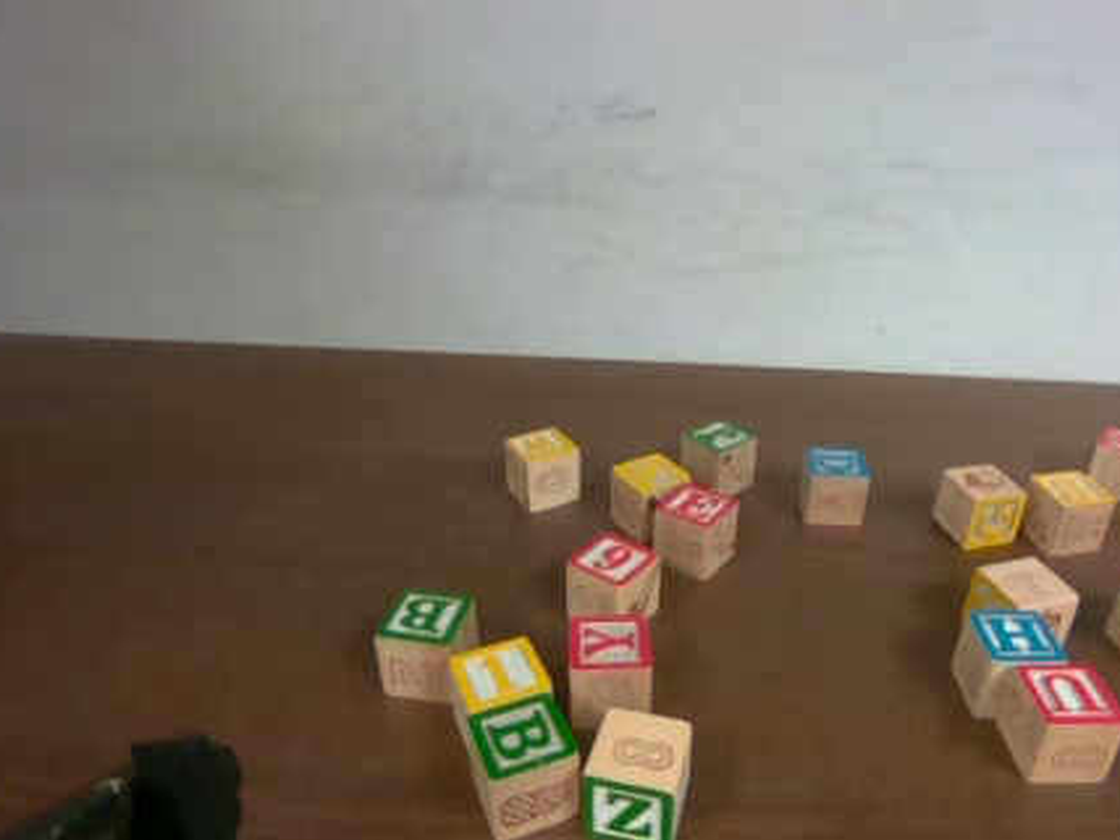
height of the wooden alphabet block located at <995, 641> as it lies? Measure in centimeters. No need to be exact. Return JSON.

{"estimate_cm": 3}

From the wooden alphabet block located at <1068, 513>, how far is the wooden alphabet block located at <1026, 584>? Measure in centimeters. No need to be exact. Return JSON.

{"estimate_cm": 8}

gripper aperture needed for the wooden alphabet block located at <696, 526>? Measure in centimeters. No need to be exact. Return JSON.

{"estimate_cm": 4}

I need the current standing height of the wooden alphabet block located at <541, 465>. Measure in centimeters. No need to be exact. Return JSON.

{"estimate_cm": 3}

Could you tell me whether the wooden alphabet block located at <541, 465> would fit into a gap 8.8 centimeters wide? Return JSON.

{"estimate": true}

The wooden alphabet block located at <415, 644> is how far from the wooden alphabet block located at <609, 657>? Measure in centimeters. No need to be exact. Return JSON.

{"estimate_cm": 7}

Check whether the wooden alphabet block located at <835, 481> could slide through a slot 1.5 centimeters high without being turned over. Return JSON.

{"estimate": false}

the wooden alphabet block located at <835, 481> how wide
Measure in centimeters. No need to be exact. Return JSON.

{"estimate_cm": 3}

